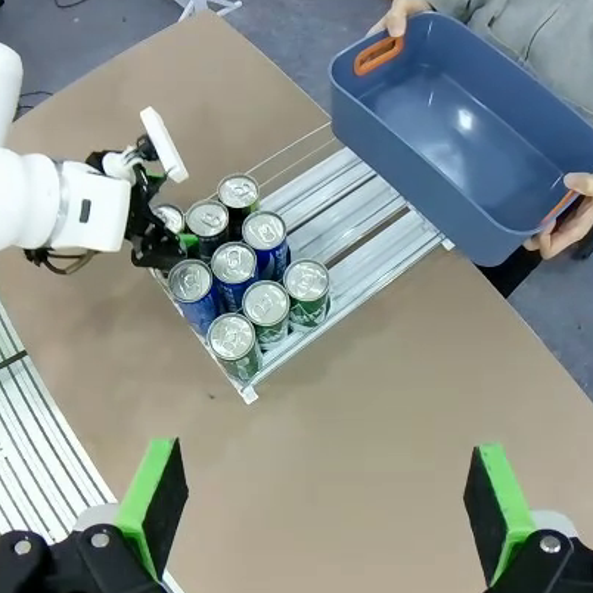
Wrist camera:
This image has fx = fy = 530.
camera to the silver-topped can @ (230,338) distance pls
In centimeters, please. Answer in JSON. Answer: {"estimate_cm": 56.4}
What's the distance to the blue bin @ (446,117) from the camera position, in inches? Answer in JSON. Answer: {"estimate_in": 24.5}
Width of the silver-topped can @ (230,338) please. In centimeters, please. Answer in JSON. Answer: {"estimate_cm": 4.6}
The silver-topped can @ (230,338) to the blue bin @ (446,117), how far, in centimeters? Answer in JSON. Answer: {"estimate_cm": 37.7}
